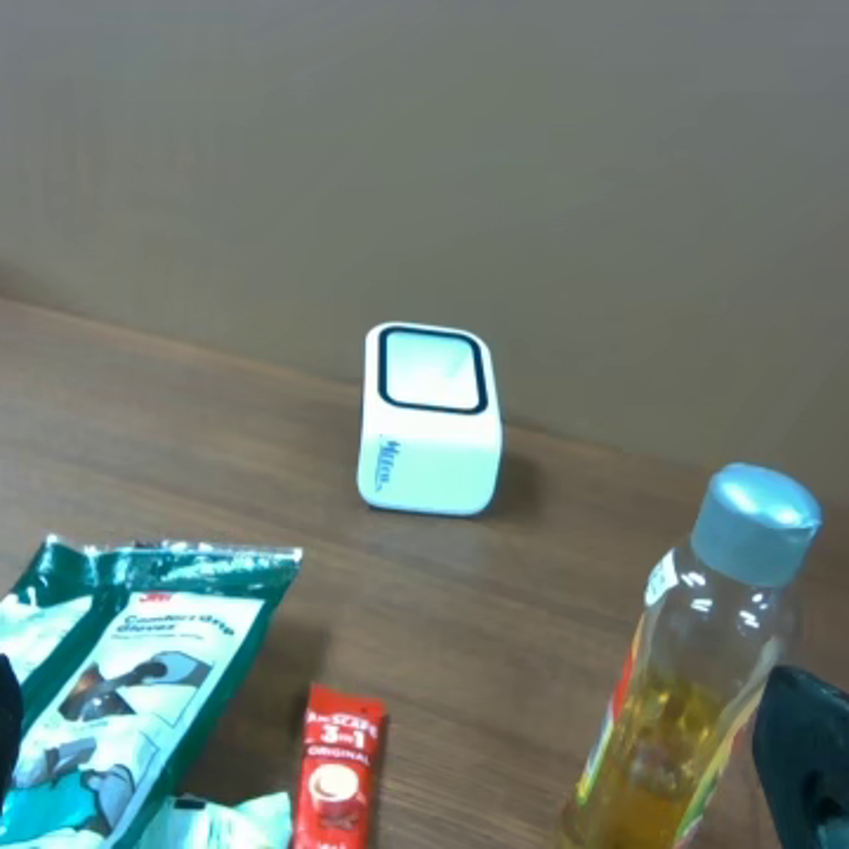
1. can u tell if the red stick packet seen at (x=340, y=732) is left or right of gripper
left
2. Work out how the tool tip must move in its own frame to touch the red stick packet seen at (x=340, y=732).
left by 2.0 cm, down by 17.1 cm, forward by 15.7 cm
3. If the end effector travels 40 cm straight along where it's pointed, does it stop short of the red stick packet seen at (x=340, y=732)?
no
